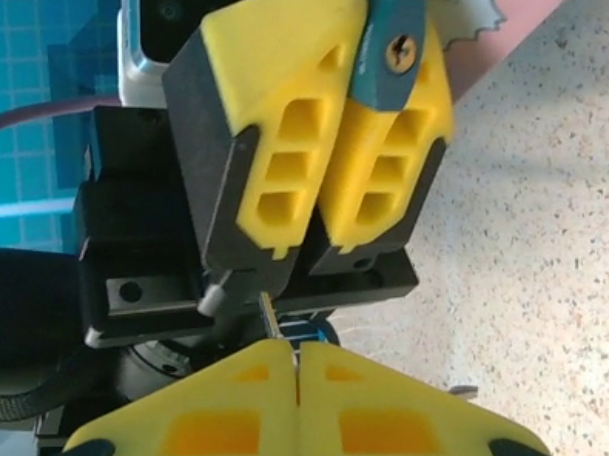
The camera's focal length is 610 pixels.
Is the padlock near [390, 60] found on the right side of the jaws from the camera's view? Yep.
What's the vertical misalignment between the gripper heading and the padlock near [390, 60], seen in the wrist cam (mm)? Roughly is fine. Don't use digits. Thirty-four millimetres up.
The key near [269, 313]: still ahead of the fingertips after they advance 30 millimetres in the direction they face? Yep.
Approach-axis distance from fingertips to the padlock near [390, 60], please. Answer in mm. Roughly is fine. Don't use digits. Fifty-two millimetres.
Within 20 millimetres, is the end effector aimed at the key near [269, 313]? Nope.
